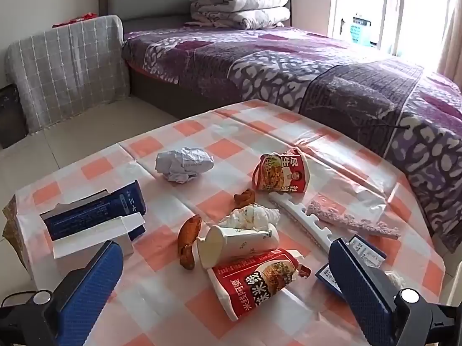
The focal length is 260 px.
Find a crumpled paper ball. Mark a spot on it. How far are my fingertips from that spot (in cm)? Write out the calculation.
Where the fingertips would meet: at (225, 239), depth: about 13.1 cm
Crumpled paper ball: at (183, 165), depth: about 39.7 cm
Ahead = object depth - fingertip depth = 39.7 - 13.1 = 26.6 cm
Right of the fingertips: about -6.6 cm
Down from the fingertips: about -4.5 cm
Straight-line distance = sqrt(ahead^2 + right^2 + down^2) = sqrt(26.6^2 + (-6.6)^2 + (-4.5)^2) = 27.8 cm
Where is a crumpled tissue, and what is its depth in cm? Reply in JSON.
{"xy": [256, 217], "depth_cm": 33.2}
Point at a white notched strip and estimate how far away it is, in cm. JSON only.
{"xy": [300, 218], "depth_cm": 34.8}
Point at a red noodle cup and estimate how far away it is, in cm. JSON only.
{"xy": [256, 280], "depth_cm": 23.5}
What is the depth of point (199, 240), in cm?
29.0
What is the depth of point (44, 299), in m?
0.06
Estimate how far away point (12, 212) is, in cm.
38.0
